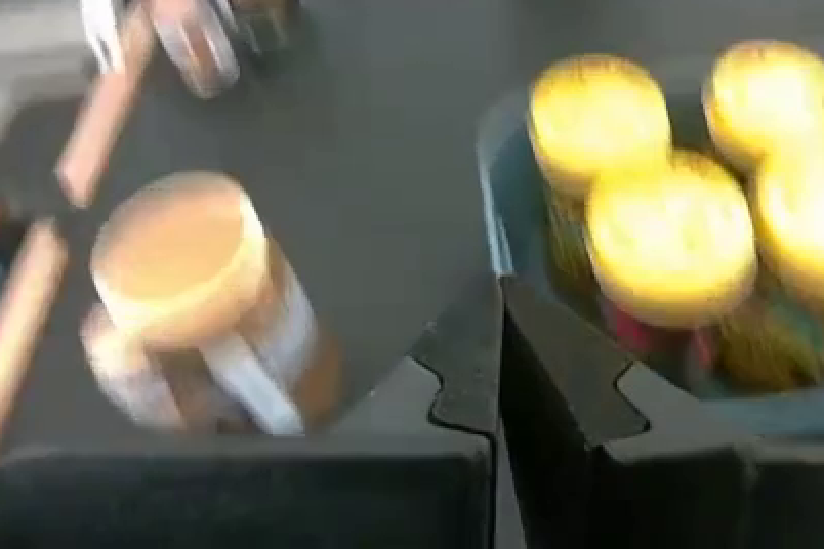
How wide is the lid at pixel [671, 240], for grasping purposes? (in cm) Tell me briefly.
4.8 cm, roughly.

I'd like the distance from the camera to the lid at pixel [671, 240]. (in cm) Tell me briefly.
20.3 cm.

How far apart are the yellow-lidded spice jar at pixel [597, 115] and the lid at pixel [671, 240] in real space, point to point? (in cm) Tell me briefly.
roughly 5.8 cm

